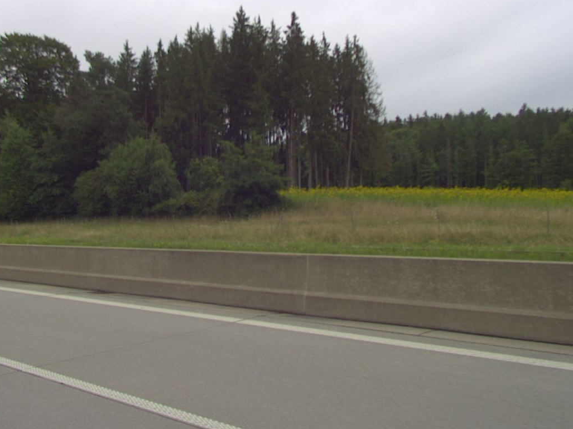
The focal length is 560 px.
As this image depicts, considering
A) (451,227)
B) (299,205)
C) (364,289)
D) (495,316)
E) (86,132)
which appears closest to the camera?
(495,316)

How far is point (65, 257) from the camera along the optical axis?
13.1 meters

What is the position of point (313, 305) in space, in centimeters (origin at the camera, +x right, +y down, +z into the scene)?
(41, 143, 920)

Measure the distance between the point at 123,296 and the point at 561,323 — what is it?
7965 mm

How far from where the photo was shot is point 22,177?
7033 centimetres

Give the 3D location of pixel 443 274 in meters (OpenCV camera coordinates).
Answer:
(2.14, 0.82, 8.25)

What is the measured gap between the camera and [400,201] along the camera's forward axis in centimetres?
5297

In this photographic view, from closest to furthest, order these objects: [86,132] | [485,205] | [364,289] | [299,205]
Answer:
[364,289] → [485,205] → [299,205] → [86,132]

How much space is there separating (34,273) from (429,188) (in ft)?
155

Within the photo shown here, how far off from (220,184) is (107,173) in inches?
525

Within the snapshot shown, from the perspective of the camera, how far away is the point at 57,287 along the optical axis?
1301 cm

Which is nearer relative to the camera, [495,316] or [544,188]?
[495,316]

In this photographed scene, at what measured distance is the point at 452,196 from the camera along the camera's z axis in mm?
48488

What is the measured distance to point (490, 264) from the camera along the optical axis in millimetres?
7997

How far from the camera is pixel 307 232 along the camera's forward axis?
36.0 m

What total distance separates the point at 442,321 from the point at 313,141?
213ft

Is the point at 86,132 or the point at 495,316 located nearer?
the point at 495,316

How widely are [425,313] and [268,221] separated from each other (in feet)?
126

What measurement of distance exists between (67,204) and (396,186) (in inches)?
1548

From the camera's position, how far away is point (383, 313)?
8602mm

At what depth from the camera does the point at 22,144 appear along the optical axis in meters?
68.7

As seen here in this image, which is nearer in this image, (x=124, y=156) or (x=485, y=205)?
(x=485, y=205)

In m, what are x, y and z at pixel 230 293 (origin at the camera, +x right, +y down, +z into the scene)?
(-1.03, 1.41, 10.14)
